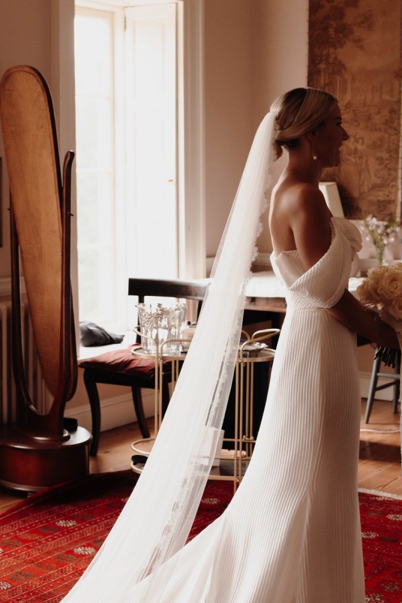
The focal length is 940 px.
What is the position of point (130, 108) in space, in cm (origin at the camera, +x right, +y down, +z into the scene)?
(-46, -127, 625)

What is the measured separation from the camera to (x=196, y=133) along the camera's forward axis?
6301 mm

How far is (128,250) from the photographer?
632 cm

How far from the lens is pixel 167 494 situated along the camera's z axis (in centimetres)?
265

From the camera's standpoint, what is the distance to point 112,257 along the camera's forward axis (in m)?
6.29

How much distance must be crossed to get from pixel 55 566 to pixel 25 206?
175cm

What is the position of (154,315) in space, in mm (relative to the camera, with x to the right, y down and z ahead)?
(-223, 65, 4556)

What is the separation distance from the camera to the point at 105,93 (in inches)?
243

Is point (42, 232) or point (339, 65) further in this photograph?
point (339, 65)

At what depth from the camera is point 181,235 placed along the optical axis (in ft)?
20.7

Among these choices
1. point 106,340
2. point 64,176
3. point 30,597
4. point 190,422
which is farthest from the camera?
point 106,340

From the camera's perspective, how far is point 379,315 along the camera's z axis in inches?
114

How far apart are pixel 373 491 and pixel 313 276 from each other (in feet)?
7.28

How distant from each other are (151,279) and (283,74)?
6.85ft

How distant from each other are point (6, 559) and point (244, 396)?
1.57 meters

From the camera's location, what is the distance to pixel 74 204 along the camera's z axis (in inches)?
211

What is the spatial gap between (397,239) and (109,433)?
235 cm

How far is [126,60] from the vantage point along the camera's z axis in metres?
6.19

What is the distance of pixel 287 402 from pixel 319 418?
0.35ft

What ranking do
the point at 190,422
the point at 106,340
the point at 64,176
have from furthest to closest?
the point at 106,340 > the point at 64,176 > the point at 190,422

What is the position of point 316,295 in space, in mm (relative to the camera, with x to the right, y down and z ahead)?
(334, -17, 2722)

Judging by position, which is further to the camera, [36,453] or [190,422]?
[36,453]

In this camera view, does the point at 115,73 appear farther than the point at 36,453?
Yes
